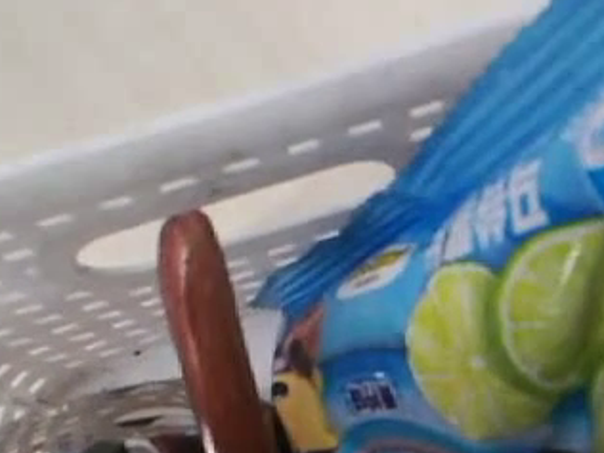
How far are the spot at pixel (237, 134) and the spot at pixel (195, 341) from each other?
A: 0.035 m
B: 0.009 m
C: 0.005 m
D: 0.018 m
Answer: A
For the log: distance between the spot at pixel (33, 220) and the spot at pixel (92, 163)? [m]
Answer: 0.014 m
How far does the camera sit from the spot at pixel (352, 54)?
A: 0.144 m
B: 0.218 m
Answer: B
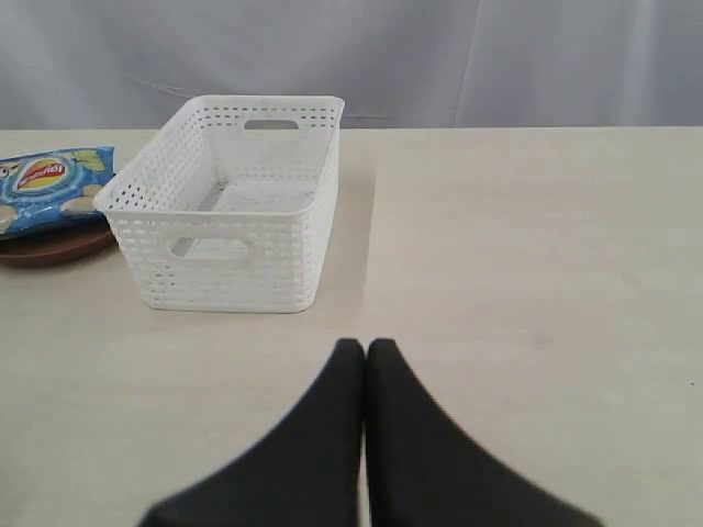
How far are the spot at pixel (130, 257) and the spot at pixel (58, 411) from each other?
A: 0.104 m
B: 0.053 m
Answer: A
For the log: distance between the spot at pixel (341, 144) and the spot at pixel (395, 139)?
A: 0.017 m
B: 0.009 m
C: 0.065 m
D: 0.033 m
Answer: C
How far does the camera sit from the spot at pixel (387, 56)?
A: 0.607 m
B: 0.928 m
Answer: B
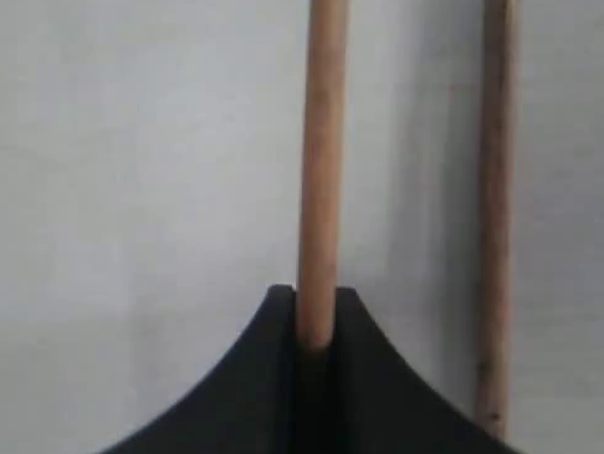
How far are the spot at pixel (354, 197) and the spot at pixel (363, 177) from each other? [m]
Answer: 0.005 m
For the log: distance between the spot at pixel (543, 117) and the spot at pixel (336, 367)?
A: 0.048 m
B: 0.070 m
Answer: B
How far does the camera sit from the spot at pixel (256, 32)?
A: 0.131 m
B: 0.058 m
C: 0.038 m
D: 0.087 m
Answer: A
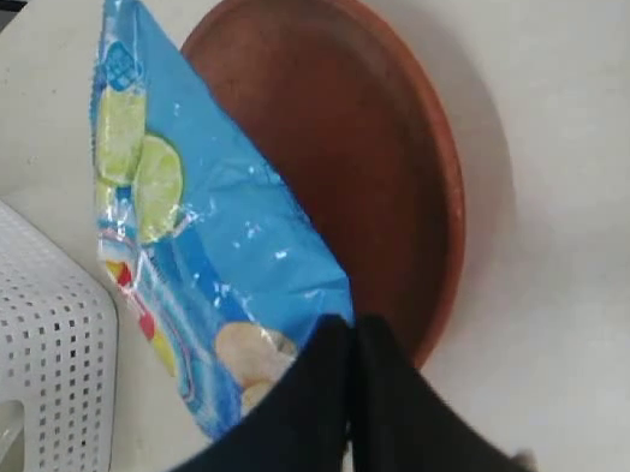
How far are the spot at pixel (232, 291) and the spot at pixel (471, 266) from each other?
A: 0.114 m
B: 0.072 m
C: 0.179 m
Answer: B
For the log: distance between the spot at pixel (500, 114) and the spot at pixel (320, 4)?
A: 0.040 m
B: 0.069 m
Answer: B
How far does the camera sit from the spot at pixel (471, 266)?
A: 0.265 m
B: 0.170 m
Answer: B
